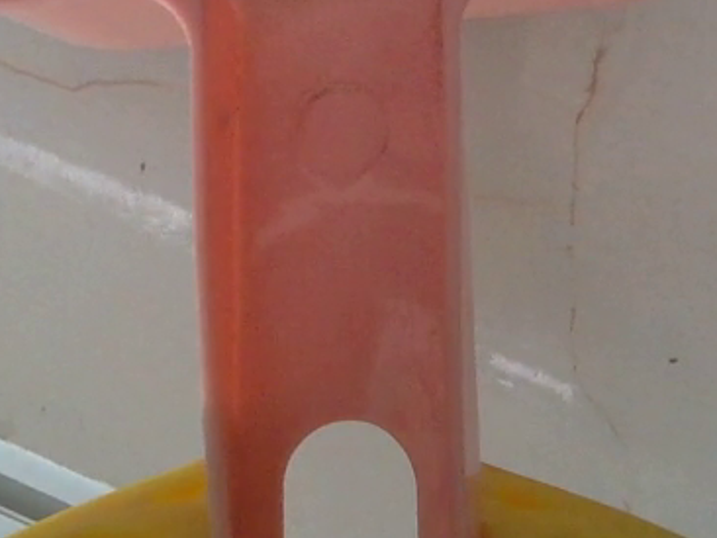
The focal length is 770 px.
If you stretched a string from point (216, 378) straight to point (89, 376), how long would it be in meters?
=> 0.096 m
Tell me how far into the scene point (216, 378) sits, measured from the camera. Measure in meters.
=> 0.073 m
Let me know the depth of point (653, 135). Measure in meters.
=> 0.133 m
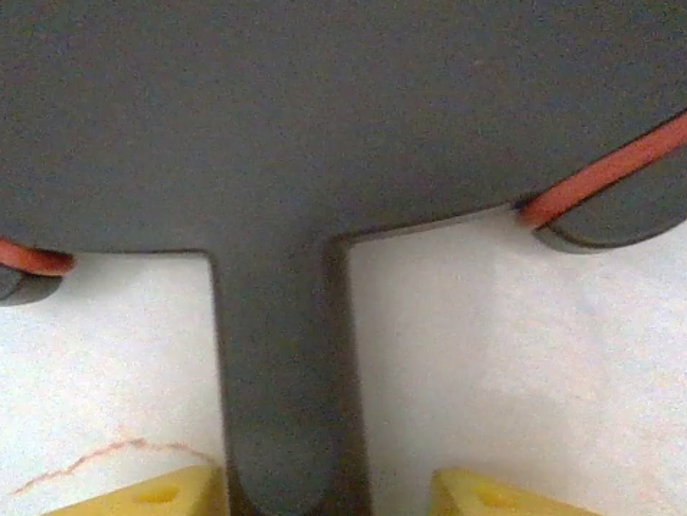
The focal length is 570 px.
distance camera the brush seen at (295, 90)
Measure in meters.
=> 0.074 m
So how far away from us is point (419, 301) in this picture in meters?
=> 0.093 m
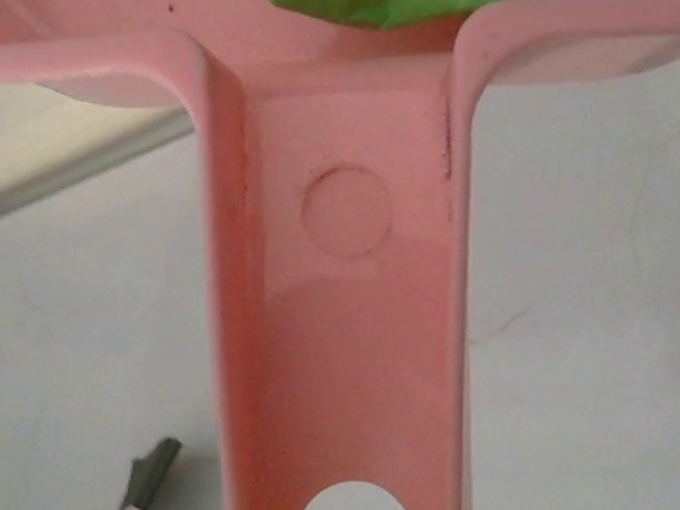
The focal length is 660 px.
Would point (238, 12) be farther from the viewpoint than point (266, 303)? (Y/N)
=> Y
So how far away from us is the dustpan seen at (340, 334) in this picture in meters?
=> 0.071 m
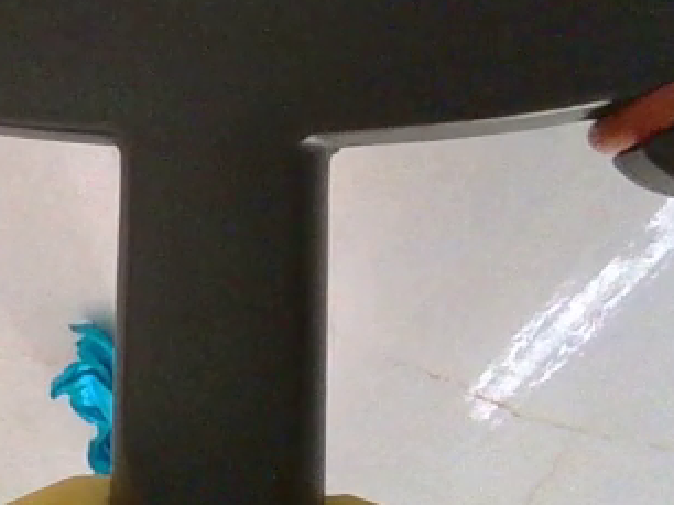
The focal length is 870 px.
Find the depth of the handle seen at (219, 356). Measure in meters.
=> 0.076 m
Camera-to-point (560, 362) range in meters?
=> 0.243 m
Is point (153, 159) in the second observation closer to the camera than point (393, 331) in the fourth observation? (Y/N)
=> Y
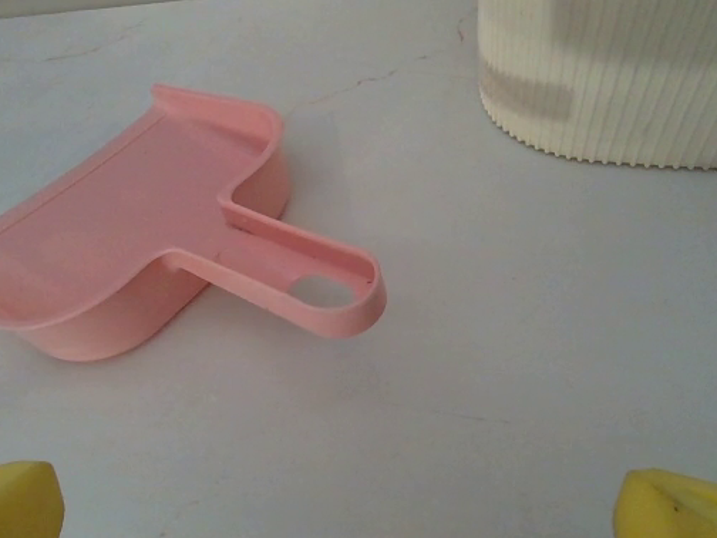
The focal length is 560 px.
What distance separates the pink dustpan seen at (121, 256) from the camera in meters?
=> 0.229 m
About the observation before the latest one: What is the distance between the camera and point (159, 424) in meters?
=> 0.076 m
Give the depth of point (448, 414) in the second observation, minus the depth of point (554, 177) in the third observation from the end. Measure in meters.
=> -0.315 m
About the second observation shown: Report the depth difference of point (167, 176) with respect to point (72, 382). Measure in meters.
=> -0.023 m
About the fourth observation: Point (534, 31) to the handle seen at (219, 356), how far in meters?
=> 0.038 m
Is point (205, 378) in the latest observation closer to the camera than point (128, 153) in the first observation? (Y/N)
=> N
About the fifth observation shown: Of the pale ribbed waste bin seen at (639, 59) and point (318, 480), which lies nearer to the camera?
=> point (318, 480)
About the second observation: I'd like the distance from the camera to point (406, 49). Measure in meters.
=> 0.073 m
